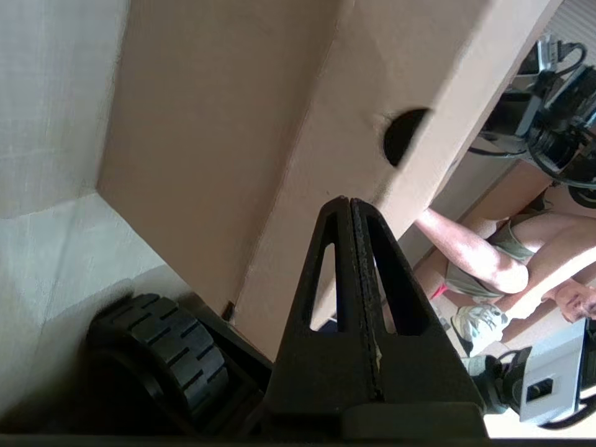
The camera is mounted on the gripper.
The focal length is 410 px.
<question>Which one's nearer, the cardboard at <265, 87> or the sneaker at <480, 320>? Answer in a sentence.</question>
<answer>Between the cardboard at <265, 87> and the sneaker at <480, 320>, the one closer to the camera is the cardboard.</answer>
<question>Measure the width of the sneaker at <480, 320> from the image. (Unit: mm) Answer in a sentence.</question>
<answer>The estimated width of the sneaker at <480, 320> is 146 millimeters.</answer>
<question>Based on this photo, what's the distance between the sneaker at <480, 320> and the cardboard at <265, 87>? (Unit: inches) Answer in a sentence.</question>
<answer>distance from the sneaker at <480, 320> to the cardboard at <265, 87> is roughly 46.2 inches</answer>
